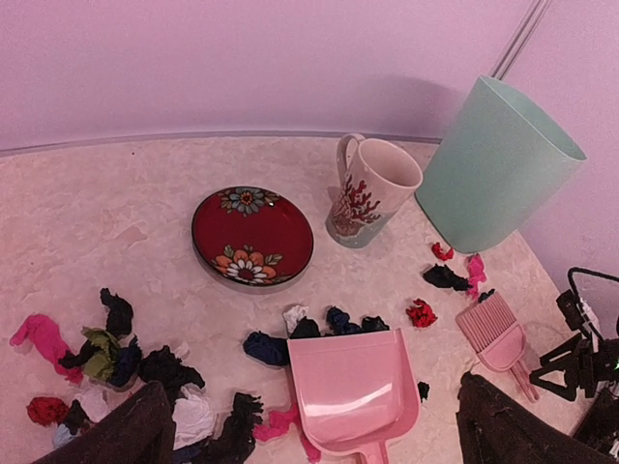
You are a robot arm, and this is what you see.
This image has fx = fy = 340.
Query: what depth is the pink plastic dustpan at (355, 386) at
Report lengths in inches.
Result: around 13.5 inches
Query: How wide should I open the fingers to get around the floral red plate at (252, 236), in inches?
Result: around 6.2 inches
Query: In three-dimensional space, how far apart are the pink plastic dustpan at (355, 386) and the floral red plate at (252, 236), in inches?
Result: around 8.9 inches
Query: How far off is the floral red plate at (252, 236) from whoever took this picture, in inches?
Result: around 17.4 inches
